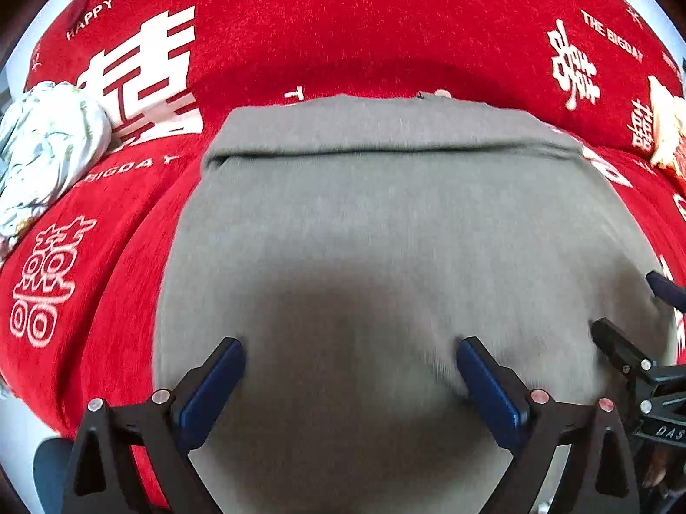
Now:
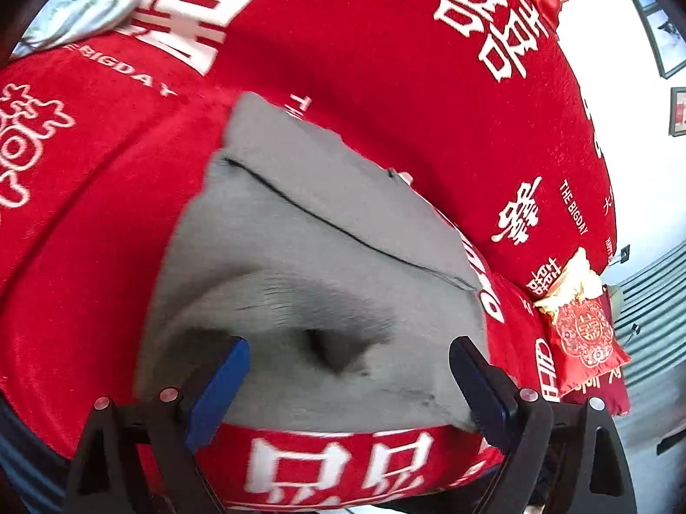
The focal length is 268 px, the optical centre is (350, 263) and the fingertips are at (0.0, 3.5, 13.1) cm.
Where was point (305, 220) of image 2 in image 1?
[314, 163]
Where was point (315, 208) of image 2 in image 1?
[321, 146]
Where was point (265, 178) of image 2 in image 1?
[255, 150]
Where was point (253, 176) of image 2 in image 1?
[244, 158]
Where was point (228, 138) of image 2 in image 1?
[212, 145]
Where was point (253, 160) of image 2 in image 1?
[238, 144]
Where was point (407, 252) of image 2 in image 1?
[464, 136]
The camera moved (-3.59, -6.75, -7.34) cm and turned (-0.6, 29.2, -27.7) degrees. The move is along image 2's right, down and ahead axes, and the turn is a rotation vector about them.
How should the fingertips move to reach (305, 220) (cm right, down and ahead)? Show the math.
In image 1: (314, 163)
Lens distortion: small
With the camera's turn undone = (314, 163) rotated by (0.6, -29.2, 27.7) degrees = (224, 100)
Parallax in y = 100 - 220 = -120 px
Pixels from centre = 100 - 263 = -163 px
Depth = (focal length * move down - pixels from centre * move ahead) / parallax = (268 * (-6.75) - (-163) * (-7.34)) / (-120) = (-1809 - 1196.42) / (-120) = -3005.42 / (-120) = 25.0 cm
Right of the camera ~ -4.3 cm
Down from the camera ~ -4.2 cm
From the fingertips = (right, down, depth) - fingertips = (-4.3, -4.2, 25.0) - (0.0, 3.5, 13.1) = (-4.3, -7.7, 11.9) cm
If I closed now, would that point be between the fingertips? no
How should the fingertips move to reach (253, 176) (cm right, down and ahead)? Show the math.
In image 1: (244, 158)
Lens distortion: too large to triangulate
Depth by eye ~ 21.9 cm
Right of the camera ~ -8.7 cm
Down from the camera ~ -7.8 cm
From the fingertips = (right, down, depth) - fingertips = (-8.7, -7.8, 21.9) - (0.0, 3.5, 13.1) = (-8.7, -11.3, 8.8) cm
If I closed now, would that point be between the fingertips? no
